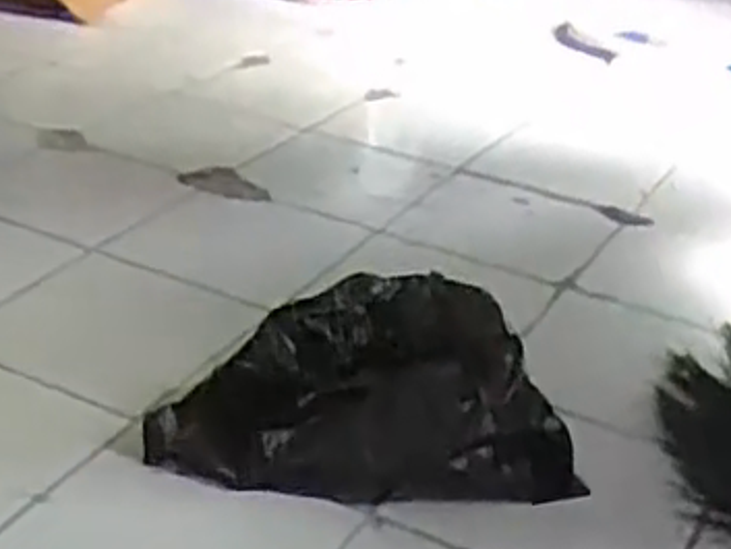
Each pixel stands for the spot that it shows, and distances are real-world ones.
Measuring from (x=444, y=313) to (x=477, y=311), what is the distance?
2.6 cm

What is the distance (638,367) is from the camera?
1.10 m

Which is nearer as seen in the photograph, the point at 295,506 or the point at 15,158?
the point at 295,506

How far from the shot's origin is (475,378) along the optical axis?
918 millimetres

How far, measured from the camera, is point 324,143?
56.12 inches

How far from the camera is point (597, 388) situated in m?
1.07

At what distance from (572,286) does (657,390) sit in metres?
0.21

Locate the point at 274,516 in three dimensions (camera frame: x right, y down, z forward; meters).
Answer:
(-0.063, 0.168, 0.839)

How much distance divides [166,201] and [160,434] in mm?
484

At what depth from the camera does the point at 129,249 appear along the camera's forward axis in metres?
1.16

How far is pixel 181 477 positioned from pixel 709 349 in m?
0.50

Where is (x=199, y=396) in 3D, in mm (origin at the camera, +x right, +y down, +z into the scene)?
(-127, 93, 925)

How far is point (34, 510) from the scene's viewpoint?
0.81 metres

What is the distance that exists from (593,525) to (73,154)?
77.2 centimetres

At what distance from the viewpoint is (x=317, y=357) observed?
3.102ft

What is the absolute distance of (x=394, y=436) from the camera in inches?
35.24

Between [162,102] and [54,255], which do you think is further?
[162,102]

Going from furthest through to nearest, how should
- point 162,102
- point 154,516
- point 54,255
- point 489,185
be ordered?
point 162,102, point 489,185, point 54,255, point 154,516

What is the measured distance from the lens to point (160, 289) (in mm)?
1120

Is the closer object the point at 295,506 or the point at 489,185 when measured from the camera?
the point at 295,506

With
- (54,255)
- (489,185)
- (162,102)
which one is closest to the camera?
(54,255)

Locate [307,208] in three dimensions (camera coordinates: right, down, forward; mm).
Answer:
(-63, -71, 1319)

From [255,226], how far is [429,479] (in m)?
0.47
